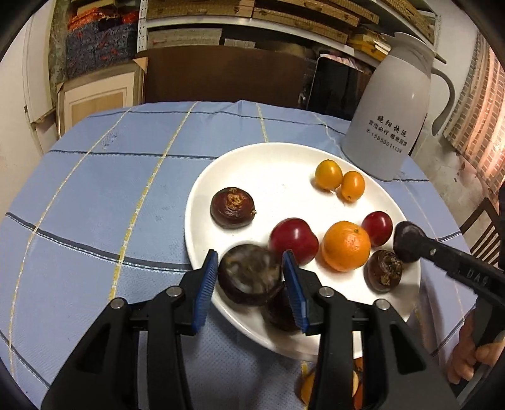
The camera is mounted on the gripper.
[request] If you slide a card upward over the picture from the bottom, which of the white thermos jug or the red tomato at pixel (377, 224) disappears sooner?
[reply] the red tomato
[request] If a laser pointer held at the dark fruit at pixel (232, 207) put its dot on the red tomato at pixel (377, 224), in which direction across the image was it shining, right or left?
[reply] right
[request] If the white thermos jug tows the dark fruit at pixel (232, 207) behind it, which way is the pair heading in the image, right or left?
[reply] right
[request] On which side should I place a label so it sits over the white thermos jug, left or right?
[reply] right
[request] If the image is covered over from the top downward, is the white thermos jug hidden before the red tomato at pixel (377, 224)?
[reply] yes
